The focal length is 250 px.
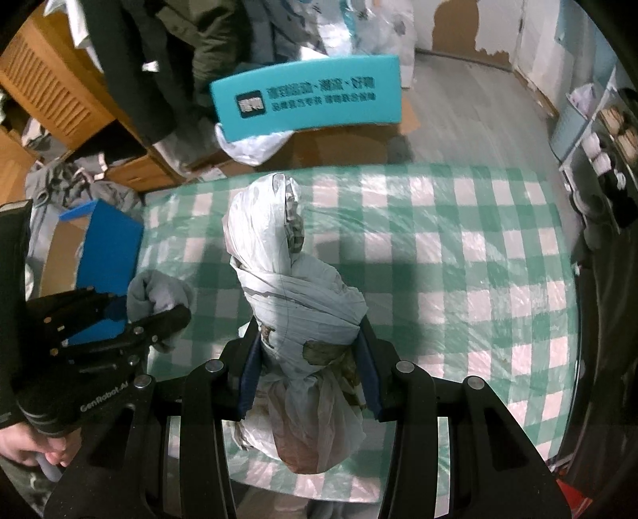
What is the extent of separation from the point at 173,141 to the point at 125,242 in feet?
1.566

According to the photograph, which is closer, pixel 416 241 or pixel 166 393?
pixel 166 393

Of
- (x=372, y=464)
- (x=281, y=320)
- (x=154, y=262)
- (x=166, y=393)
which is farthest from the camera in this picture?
(x=154, y=262)

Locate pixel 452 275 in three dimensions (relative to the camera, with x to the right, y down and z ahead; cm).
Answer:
(16.1, 2.0, 24.2)

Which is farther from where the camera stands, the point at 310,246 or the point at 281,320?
the point at 310,246

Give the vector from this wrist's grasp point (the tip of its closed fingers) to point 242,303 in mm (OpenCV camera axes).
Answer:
(-80, 17, 154)

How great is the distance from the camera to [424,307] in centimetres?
24.2

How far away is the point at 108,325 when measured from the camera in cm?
27.3

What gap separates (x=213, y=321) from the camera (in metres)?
0.280

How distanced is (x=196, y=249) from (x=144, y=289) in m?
0.177

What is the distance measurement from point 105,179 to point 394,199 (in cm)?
115.5

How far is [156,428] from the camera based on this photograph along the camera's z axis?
0.158 ft

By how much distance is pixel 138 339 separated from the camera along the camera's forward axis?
11.0 cm

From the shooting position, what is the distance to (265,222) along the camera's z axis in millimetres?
96

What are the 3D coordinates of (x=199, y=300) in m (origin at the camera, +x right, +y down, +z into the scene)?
(-0.139, 0.054, 0.290)

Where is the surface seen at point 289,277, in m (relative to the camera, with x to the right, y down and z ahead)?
(-0.008, 0.008, 0.098)

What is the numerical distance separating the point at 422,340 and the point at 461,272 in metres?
0.088

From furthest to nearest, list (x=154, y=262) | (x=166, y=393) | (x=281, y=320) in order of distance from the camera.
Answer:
(x=154, y=262) > (x=281, y=320) > (x=166, y=393)

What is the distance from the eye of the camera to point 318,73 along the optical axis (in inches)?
12.82

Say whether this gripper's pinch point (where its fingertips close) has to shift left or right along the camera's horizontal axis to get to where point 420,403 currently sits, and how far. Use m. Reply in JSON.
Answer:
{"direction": "right", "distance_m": 0.031}

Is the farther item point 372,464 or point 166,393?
point 372,464

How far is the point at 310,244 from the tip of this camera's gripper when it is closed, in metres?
0.168

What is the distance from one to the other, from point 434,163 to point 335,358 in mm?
794

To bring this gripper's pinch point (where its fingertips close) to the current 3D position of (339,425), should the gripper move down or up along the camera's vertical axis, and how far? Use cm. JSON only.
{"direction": "down", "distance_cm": 4.2}

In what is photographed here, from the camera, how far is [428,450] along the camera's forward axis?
0.041 m

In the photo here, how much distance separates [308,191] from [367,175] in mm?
76

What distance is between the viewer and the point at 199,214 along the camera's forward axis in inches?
12.79
